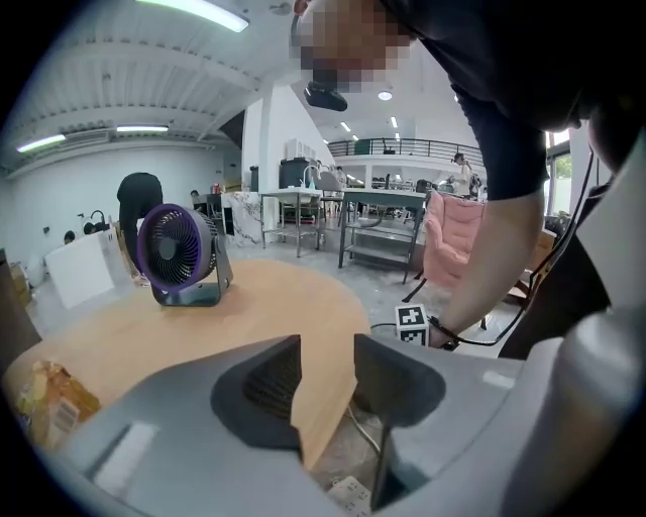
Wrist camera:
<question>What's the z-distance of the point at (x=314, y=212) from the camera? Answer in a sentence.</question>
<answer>The depth is 2329 mm.</answer>
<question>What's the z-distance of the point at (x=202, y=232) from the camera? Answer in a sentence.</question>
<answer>The depth is 205 mm.</answer>
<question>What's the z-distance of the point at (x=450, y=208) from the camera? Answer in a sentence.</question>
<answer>The depth is 1062 mm.</answer>
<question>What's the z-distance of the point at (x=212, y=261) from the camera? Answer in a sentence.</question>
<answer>The depth is 241 mm.</answer>
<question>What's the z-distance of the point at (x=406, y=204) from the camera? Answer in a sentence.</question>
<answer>The depth is 1122 mm.</answer>
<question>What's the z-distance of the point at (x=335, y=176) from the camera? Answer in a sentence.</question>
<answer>The depth is 1980 mm.</answer>
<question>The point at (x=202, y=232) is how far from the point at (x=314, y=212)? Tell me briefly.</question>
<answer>Estimated: 2239 mm.</answer>
